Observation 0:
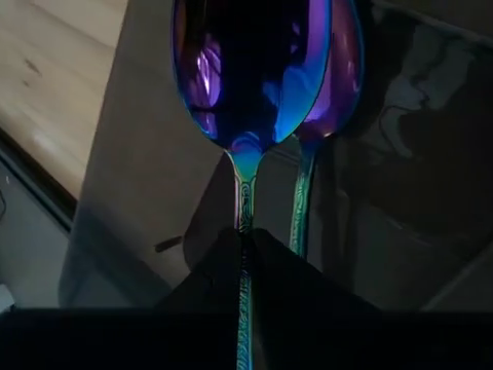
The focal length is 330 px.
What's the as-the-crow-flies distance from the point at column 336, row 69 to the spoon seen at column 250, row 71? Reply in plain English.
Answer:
~4.6 cm
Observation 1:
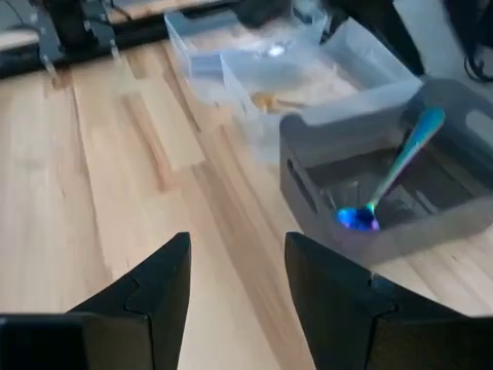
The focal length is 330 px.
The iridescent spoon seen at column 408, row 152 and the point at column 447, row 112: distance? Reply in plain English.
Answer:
It comes to 5.4 cm.
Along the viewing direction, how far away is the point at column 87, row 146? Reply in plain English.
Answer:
That's 40.2 cm.
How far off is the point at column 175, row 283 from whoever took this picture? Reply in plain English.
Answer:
Roughly 7.6 cm.
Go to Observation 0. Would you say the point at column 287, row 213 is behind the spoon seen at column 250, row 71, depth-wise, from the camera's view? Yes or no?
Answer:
Yes.
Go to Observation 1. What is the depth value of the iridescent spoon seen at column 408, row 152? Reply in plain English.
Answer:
The camera is 35.6 cm from the iridescent spoon seen at column 408, row 152.
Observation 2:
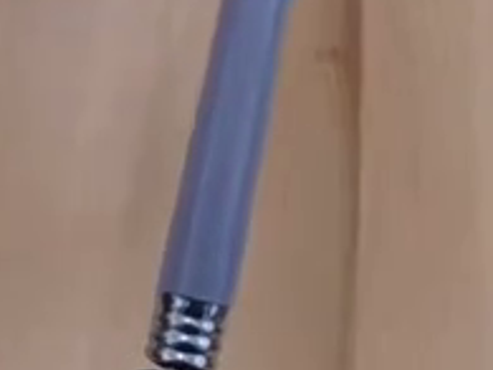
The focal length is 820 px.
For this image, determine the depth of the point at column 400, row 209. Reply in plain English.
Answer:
I'd estimate 28.7 cm.
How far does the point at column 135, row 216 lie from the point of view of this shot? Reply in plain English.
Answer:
Estimated at 26.9 cm.
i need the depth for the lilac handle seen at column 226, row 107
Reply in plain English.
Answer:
Its depth is about 10.9 cm.
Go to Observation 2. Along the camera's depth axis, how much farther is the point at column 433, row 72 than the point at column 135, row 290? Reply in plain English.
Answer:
It's 5.5 cm farther away.
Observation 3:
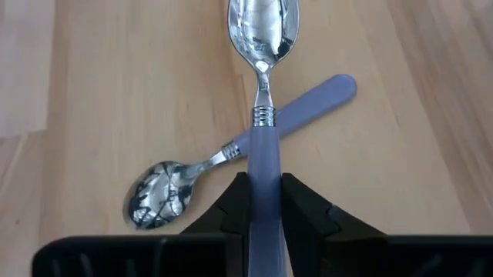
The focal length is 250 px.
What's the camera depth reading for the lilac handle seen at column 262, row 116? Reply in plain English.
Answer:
That's 10.7 cm.
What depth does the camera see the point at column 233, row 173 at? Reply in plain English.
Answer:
15.4 cm.
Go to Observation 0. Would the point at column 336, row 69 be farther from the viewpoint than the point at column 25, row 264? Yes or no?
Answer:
No.
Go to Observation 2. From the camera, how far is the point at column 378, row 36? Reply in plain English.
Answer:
About 31.6 cm from the camera.
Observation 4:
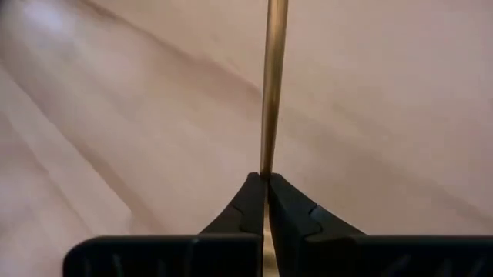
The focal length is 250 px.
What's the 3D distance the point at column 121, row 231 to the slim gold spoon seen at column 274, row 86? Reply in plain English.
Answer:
Roughly 17.7 cm.
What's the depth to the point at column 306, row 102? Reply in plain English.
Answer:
About 15.9 cm.
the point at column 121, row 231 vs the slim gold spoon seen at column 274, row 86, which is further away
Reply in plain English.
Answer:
The point at column 121, row 231 lies farther out.
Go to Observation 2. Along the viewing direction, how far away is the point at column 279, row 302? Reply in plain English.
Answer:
It's about 26.5 cm away.
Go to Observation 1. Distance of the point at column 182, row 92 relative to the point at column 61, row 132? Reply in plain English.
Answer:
Around 17.5 cm, point to point.
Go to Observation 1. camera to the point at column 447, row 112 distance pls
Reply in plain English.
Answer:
Depth: 35.4 cm.
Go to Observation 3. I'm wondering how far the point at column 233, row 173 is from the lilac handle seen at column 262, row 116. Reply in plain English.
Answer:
Close to 5.8 cm.
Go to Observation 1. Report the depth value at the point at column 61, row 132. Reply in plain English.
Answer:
The point at column 61, row 132 sits about 42.0 cm away.
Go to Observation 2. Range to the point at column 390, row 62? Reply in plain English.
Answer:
Its depth is about 31.2 cm.
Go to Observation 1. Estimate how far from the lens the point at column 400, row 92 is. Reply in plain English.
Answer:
The camera is 35.7 cm from the point at column 400, row 92.
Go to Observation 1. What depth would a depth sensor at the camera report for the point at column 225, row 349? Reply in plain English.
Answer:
26.0 cm from the camera.
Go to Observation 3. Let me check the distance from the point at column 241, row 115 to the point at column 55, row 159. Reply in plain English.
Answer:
The distance is about 12.9 cm.
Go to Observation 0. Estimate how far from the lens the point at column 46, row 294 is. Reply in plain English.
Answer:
213.2 cm or so.
